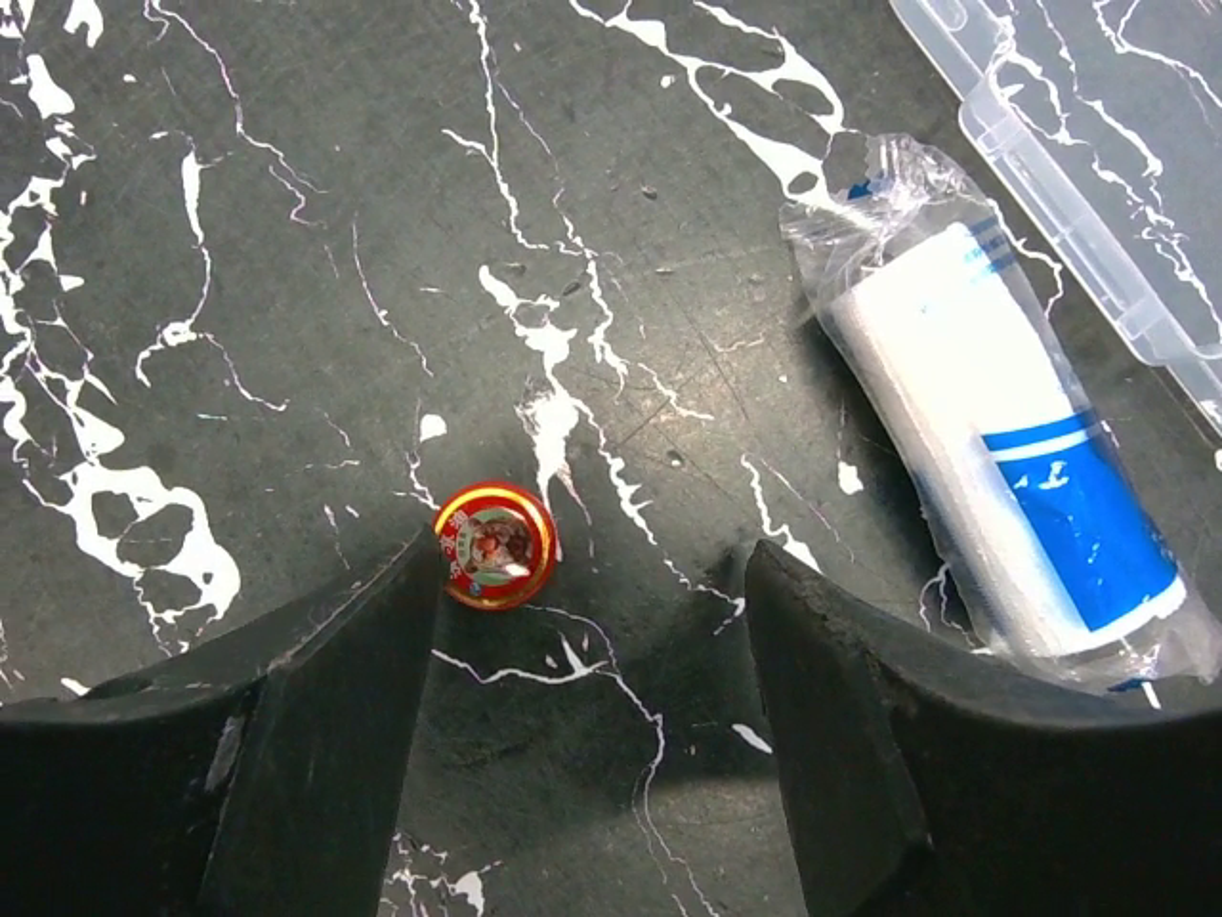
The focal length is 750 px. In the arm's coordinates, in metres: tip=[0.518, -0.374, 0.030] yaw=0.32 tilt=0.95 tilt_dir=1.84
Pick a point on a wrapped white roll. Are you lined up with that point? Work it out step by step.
Wrapped white roll: at (991, 440)
Spot straight below the gripper: (586, 556)
Gap right in the image ≈ 0.071 m
Gap up in the image ≈ 0.022 m
Image right, in the arm's axes = (cos(yaw), sin(yaw)) = (cos(0.32), sin(0.32)) = (0.949, 0.315)
Image up, in the arm's axes = (-sin(yaw), cos(yaw)) = (-0.315, 0.949)
Move = gap right × image right + gap up × image up = 0.071 × (0.949, 0.315) + 0.022 × (-0.315, 0.949) = (0.060, 0.043) m
Goal = tip + move = (0.518, -0.374) + (0.060, 0.043) = (0.578, -0.331) m
Length of the move = √(0.060² + 0.043²) = 0.074 m
Lined up (within 0.02 m)? 0.074 ≥ 0.02, so no
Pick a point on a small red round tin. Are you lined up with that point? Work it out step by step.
Small red round tin: at (497, 545)
Spot straight below the gripper: (586, 556)
Gap right in the image ≈ -0.018 m
Gap up in the image ≈ 0.002 m
Image right, in the arm's axes = (cos(yaw), sin(yaw)) = (cos(0.32), sin(0.32)) = (0.949, 0.315)
Image up, in the arm's axes = (-sin(yaw), cos(yaw)) = (-0.315, 0.949)
Move = gap right × image right + gap up × image up = -0.018 × (0.949, 0.315) + 0.002 × (-0.315, 0.949) = (-0.018, -0.004) m
Goal = tip + move = (0.518, -0.374) + (-0.018, -0.004) = (0.500, -0.378) m
Length of the move = √((-0.018)² + (-0.004)²) = 0.018 m
Lined up (within 0.02 m)? 0.018 < 0.02, so yes
